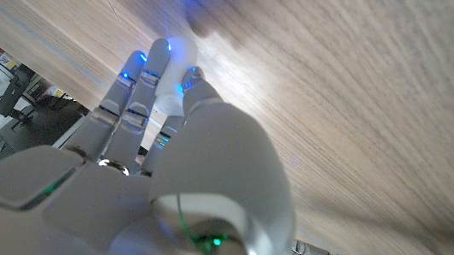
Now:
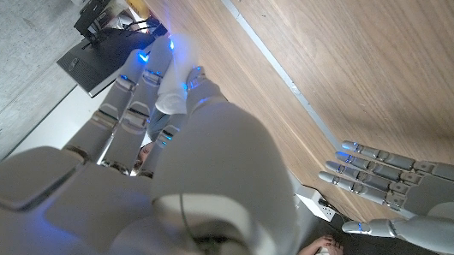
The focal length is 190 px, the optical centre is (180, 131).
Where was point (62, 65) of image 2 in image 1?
out of view
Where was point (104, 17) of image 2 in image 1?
[38, 88]
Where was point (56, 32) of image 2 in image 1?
out of view
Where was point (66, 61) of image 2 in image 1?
out of view
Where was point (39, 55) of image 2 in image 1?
out of view
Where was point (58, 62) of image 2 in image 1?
out of view
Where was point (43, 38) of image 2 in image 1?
out of view
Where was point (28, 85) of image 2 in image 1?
out of view
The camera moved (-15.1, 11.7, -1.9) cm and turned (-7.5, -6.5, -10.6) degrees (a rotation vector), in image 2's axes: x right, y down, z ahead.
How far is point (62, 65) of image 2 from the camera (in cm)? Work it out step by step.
Same point in image 1: out of view, so can't triangulate
Depth by eye ≈ 99.0 cm
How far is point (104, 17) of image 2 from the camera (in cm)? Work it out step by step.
Same point in image 1: (38, 88)
Lens distortion: small, but non-square pixels can throw off triangulation
Depth by eye ≈ 103.1 cm
